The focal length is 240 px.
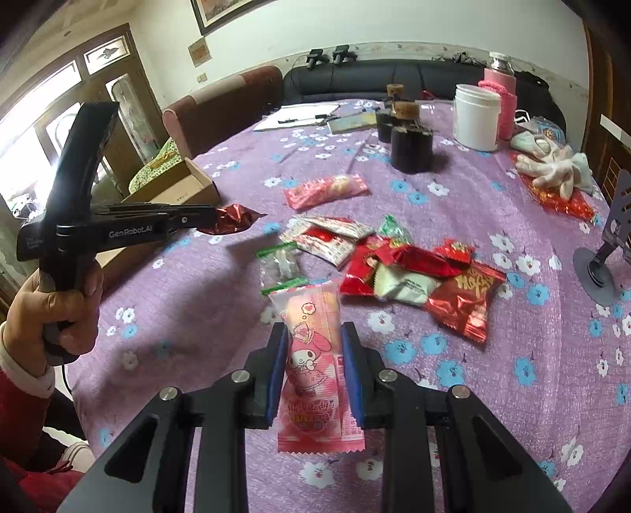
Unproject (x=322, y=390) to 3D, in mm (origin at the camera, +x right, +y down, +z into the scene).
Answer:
(3, 55, 98)

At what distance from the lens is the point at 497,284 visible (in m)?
0.15

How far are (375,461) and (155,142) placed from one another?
373.1 centimetres

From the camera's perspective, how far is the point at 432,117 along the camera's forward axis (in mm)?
344

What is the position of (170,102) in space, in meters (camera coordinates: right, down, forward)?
(-1.902, -2.171, 2.249)

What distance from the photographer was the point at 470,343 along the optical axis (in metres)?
0.14

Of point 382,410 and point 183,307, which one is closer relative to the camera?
point 382,410

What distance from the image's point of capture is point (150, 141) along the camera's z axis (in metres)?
2.41

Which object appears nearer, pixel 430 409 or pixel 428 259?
pixel 430 409

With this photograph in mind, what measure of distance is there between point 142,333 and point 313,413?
0.22 meters

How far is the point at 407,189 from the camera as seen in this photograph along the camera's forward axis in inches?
10.50

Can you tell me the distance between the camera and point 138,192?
1.291 ft

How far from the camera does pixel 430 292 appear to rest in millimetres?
165

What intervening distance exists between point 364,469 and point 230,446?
11.2 cm

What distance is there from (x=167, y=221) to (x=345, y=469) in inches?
7.97

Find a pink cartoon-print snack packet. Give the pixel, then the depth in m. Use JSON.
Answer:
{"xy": [314, 355], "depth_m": 0.105}

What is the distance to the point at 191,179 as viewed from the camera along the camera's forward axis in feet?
1.41

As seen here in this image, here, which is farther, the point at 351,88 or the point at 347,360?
the point at 351,88

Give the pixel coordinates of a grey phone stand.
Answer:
(604, 253)
